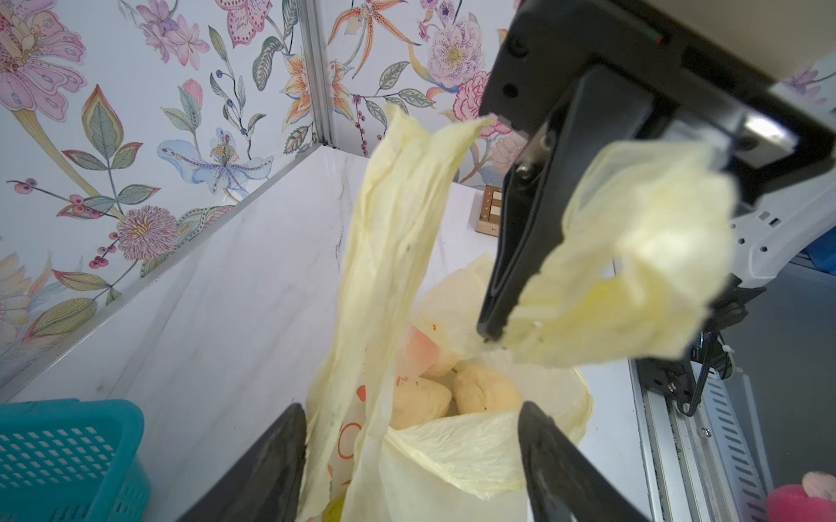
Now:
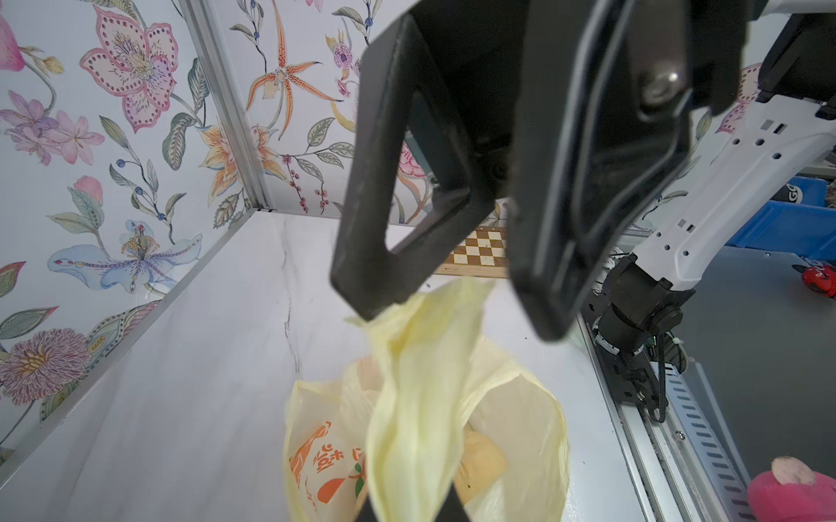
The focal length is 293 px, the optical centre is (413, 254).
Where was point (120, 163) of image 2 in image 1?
[219, 74]
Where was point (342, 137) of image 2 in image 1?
[412, 83]
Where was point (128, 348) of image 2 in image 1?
[207, 237]
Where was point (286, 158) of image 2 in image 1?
[356, 98]
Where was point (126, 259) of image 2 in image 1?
[213, 162]
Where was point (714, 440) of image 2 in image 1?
[743, 447]
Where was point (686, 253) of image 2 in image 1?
[764, 249]
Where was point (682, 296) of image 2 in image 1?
[750, 293]
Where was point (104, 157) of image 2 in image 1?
[207, 65]
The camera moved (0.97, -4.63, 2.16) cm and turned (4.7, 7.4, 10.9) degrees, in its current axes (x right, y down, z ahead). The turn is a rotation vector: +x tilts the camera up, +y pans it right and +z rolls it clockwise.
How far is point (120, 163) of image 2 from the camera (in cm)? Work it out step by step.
In image 1: (219, 74)
Lens distortion: small, but non-square pixels can throw off triangulation
Depth: about 46.6 cm
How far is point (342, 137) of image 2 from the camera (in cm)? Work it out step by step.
In image 1: (412, 83)
Lens distortion: small, but non-square pixels can throw off triangulation
Depth: about 66.0 cm
